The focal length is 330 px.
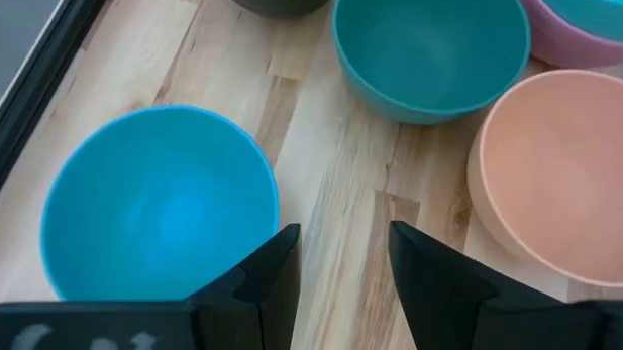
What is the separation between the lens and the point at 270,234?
0.206m

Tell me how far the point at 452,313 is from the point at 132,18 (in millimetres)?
392

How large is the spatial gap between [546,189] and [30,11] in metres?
0.522

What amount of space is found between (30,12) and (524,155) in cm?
49.5

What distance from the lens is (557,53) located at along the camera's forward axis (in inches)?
11.17

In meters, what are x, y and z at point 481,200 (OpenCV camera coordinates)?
(0.118, 0.018, 0.225)

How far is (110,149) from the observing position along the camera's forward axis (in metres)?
0.231

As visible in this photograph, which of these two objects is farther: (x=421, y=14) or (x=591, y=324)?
(x=421, y=14)

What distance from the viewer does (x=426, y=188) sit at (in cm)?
28.6

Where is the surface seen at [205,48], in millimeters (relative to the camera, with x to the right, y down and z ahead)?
(-105, -125, 326)

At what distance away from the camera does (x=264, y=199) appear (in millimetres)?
225

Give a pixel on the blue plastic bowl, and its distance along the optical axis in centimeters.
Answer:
[159, 202], 26.9 centimeters

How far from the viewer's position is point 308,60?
0.322 metres

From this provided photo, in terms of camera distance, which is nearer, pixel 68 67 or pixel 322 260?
pixel 322 260

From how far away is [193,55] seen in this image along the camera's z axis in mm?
323

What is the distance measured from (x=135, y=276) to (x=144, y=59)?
209 millimetres

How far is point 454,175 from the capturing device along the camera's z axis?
28.9cm

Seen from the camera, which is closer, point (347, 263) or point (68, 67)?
point (347, 263)
